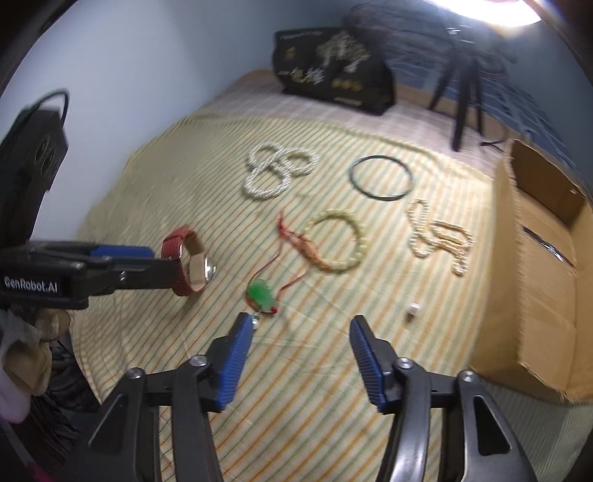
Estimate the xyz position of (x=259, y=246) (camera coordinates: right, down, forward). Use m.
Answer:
(-0.036, -0.010, 0.208)

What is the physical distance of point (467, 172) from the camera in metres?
0.211

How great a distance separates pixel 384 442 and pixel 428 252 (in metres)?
0.155

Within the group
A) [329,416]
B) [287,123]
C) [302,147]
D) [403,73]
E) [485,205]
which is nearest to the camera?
[329,416]

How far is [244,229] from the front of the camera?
0.221 m

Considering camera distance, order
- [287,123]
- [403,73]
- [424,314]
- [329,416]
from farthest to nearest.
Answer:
[403,73], [287,123], [424,314], [329,416]

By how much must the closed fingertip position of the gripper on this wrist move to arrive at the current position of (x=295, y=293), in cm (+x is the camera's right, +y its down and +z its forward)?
(-0.4, -0.8, 5.1)

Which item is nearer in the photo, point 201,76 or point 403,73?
point 201,76

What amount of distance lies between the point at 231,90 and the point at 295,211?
0.487 metres

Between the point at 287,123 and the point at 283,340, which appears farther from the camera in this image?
the point at 287,123

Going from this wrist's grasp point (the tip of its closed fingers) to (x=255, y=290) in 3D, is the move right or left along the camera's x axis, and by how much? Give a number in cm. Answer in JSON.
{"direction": "left", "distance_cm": 3.6}

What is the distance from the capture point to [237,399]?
146 mm

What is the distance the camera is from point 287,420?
13.4cm

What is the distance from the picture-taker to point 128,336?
0.186 m

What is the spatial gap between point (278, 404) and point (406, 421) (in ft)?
0.398

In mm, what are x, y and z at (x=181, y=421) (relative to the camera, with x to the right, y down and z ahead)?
(-33, 45, 45)

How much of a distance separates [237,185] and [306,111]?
0.194 m

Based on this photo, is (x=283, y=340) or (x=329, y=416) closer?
(x=329, y=416)

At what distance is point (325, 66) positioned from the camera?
0.280 meters

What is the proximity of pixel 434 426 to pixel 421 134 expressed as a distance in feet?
1.138

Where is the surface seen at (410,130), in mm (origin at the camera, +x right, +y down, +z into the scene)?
(164, -187, 267)

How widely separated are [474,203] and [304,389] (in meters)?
0.246

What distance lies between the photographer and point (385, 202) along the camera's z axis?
0.208 m

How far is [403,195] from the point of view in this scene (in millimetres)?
209

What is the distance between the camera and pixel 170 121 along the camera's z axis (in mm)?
401

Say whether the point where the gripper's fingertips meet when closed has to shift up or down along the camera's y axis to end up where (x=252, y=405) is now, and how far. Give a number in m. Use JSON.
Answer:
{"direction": "down", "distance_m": 0.073}

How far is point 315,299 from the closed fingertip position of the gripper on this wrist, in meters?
0.047
